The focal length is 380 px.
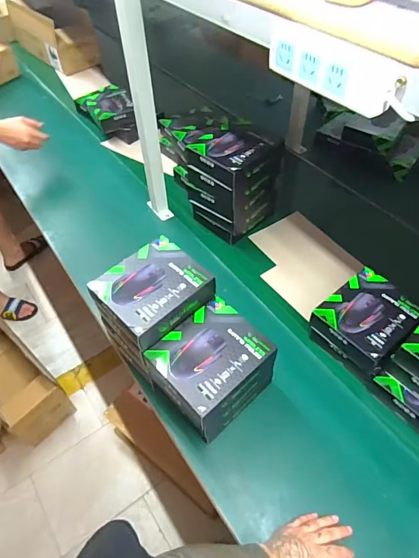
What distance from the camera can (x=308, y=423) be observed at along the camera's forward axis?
778 mm

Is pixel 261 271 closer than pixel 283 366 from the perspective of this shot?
No

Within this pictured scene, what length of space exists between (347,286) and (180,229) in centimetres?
49.7

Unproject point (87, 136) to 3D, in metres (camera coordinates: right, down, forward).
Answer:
(-0.445, -0.522, 1.401)

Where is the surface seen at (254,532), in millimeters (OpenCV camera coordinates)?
(73, 416, 633)

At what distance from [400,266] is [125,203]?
0.85 metres

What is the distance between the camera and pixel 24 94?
1.56 meters

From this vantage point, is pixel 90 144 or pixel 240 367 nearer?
pixel 240 367

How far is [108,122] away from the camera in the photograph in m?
1.32

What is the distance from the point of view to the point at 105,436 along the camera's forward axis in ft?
4.62

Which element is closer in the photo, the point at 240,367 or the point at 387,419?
the point at 240,367

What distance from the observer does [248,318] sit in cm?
91.4

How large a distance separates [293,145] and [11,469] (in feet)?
4.92

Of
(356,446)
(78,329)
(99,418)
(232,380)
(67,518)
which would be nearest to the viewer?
(232,380)

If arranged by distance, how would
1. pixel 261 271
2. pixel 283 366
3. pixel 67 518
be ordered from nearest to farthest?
pixel 283 366, pixel 261 271, pixel 67 518

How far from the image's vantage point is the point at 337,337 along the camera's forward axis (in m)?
0.77

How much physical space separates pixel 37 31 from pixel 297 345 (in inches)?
67.92

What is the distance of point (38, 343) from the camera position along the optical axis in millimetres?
1677

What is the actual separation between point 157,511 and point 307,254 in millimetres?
979

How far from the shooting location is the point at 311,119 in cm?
126.4

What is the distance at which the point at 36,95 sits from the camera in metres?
1.54

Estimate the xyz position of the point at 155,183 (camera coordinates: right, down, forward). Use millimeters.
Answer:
(-148, -263, 1051)

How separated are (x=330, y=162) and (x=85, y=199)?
2.642 ft
